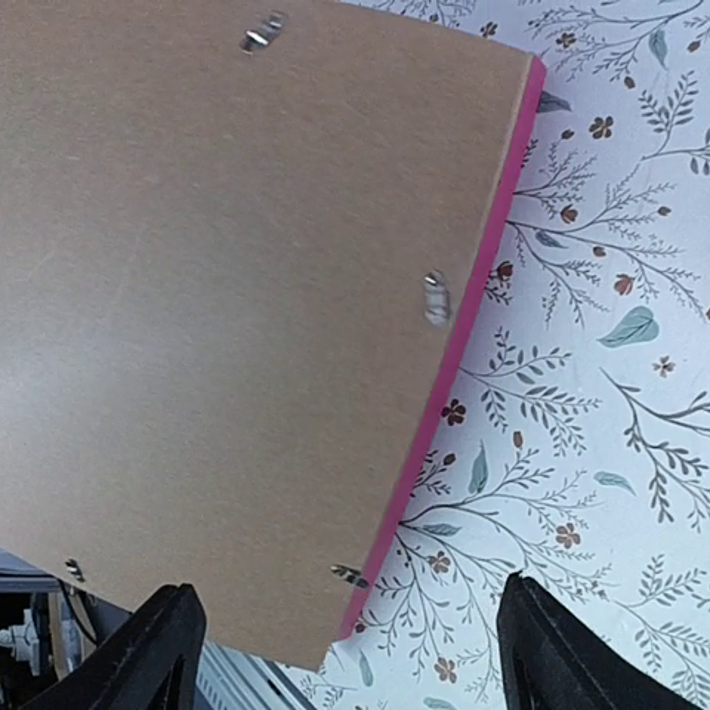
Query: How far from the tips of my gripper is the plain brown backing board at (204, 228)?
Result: ~0.180m.
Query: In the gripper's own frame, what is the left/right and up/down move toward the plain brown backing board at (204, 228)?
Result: Left: 0.063m, up: 0.044m.
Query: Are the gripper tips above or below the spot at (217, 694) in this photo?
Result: Above.
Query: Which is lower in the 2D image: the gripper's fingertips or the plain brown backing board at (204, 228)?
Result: The gripper's fingertips.
